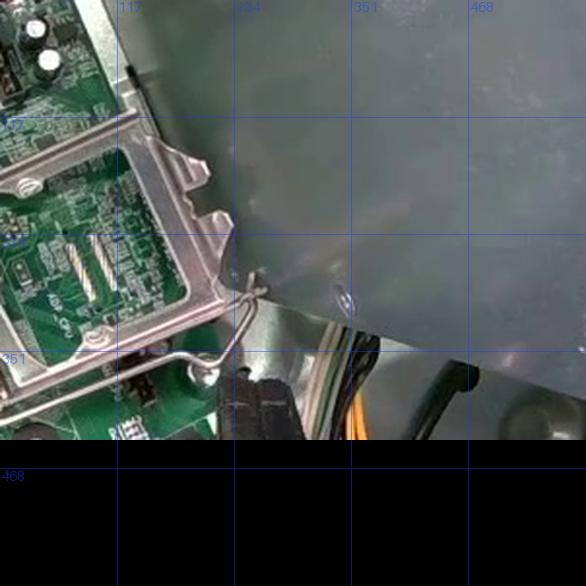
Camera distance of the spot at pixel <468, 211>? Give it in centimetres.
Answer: 8.7
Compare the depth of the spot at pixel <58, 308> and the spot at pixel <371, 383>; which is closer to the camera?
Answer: spot at pixel <58, 308>
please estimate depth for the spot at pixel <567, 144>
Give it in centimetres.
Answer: 6.9
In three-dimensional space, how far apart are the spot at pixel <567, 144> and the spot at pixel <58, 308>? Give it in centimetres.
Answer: 13.7
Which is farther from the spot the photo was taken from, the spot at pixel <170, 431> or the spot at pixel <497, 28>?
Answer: spot at pixel <170, 431>
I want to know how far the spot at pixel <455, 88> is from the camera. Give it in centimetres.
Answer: 8.0
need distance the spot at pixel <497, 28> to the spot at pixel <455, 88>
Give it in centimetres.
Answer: 1.0
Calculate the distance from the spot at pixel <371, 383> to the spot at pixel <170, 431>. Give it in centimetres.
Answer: 6.2
